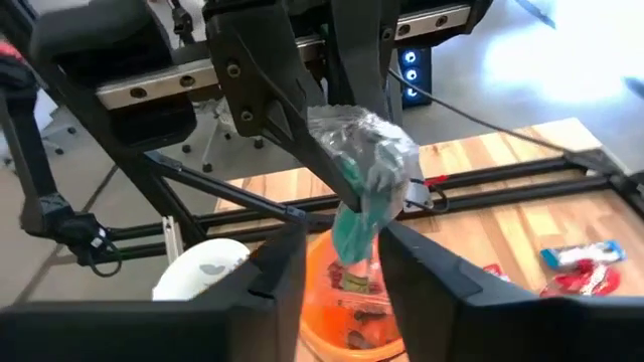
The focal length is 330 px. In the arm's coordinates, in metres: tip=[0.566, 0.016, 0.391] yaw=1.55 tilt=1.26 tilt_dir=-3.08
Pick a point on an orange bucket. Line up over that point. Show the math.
Orange bucket: pixel (327, 320)
Where the gripper would land: below the picture
Error right in the picture ≈ -0.087 m
Error up in the picture ≈ 0.150 m
Picture right, in the arm's axes = (cos(yaw), sin(yaw)) = (cos(1.55), sin(1.55)) = (0.021, 1.000)
Picture up, in the arm's axes = (-sin(yaw), cos(yaw)) = (-1.000, 0.021)
Move = error right × picture right + error up × picture up = -0.087 × (0.021, 1.000) + 0.150 × (-1.000, 0.021) = (-0.152, -0.084) m
Target = tip + move = (0.566, 0.016) + (-0.152, -0.084) = (0.414, -0.068) m
Length of the move = √((-0.152)² + (-0.084)²) = 0.174 m
Lined up to begin with (within 0.02 m)? 0.174 ≥ 0.02, so no
